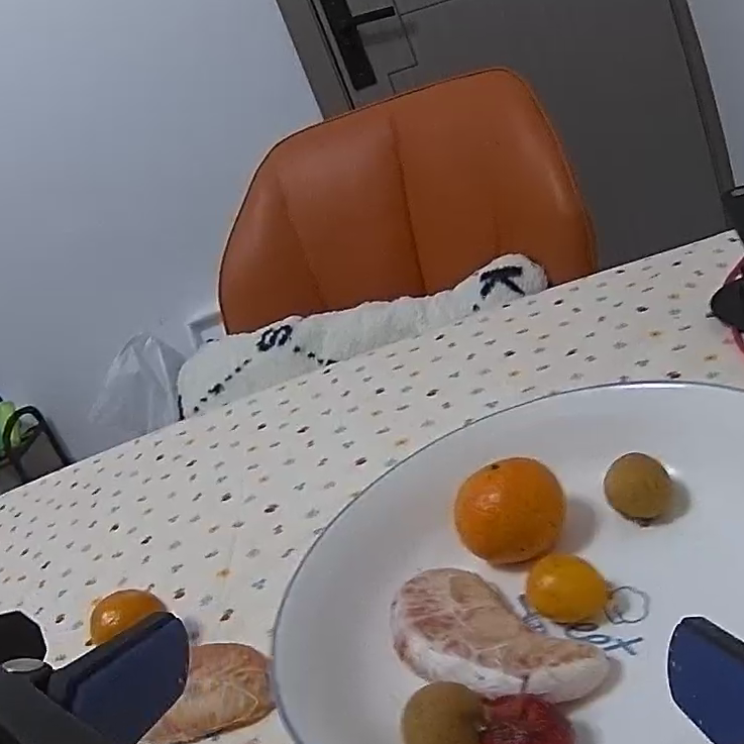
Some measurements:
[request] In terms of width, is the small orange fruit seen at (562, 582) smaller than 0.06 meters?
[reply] Yes.
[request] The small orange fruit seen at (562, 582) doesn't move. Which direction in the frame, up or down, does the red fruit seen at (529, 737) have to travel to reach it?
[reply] Up.
